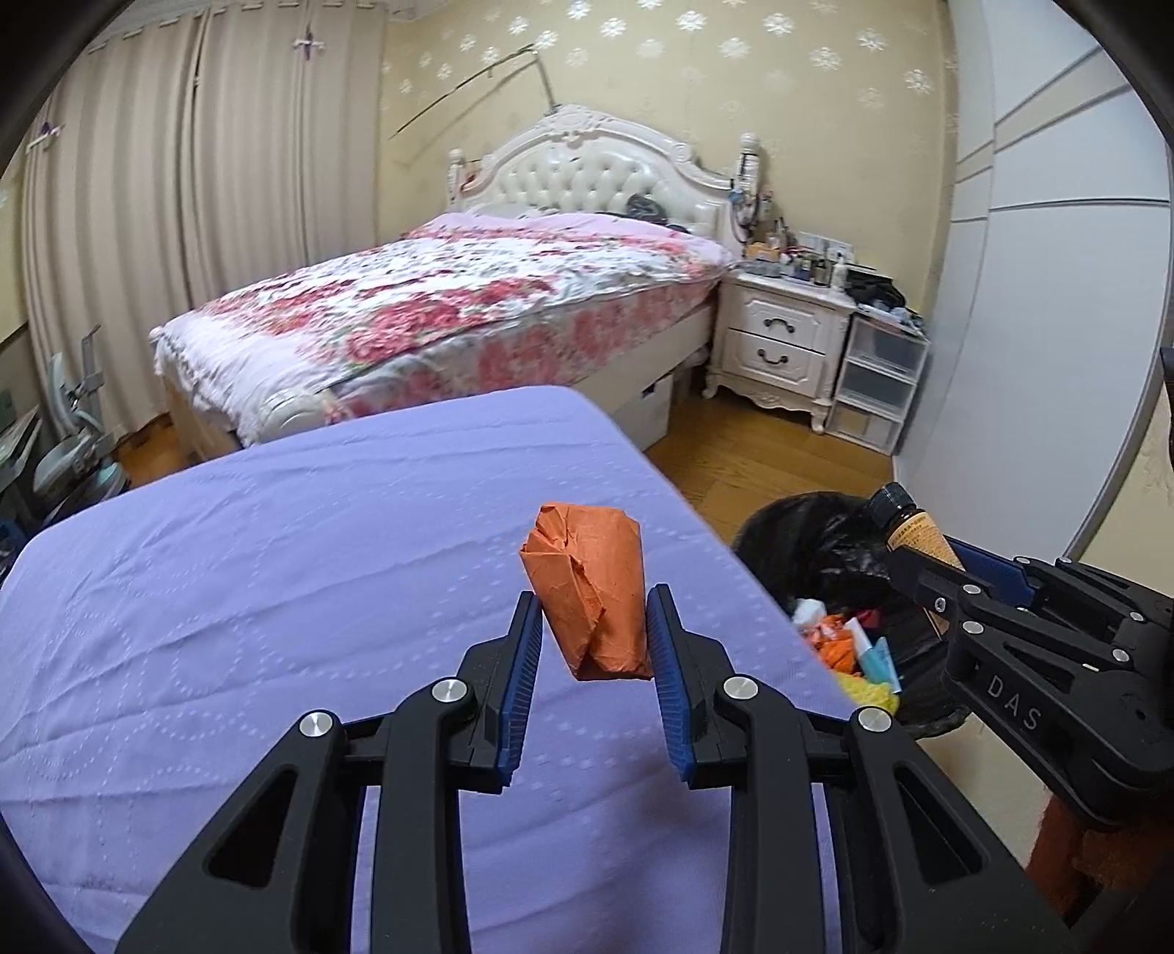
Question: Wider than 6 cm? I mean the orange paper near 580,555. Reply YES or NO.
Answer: NO

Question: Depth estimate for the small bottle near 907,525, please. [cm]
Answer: 15.2 cm

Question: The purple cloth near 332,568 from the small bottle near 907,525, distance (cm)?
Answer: 29.9 cm

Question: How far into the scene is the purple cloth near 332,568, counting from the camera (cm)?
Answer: 23.5 cm

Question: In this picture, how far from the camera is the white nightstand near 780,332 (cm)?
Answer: 155.4 cm

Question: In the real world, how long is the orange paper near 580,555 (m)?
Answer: 0.050 m

